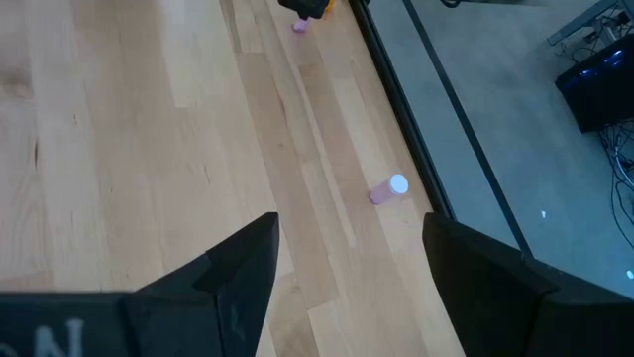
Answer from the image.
Looking through the camera, the point at <34, 60> is about 36.8cm away.
The z-distance from the camera to the point at <327, 24> is 55.9cm.
The estimated distance from the point at <113, 76> to the point at <325, 15> is 35.4cm.
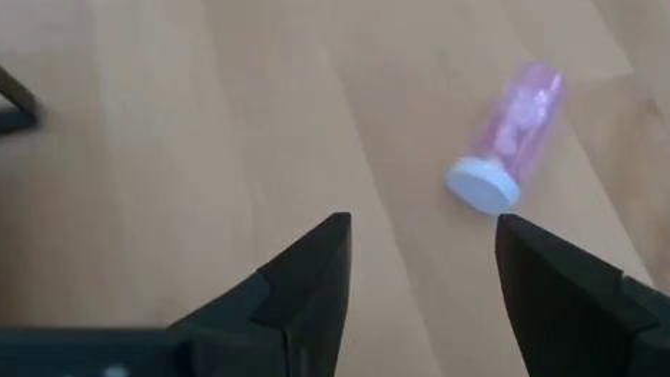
Looking through the camera, the point at <624, 102> is about 20.5cm away.
The z-distance from the camera to the point at <586, 321> is 6.8cm.
The estimated distance from the point at <607, 93> to the point at <594, 204> is 5.9cm.
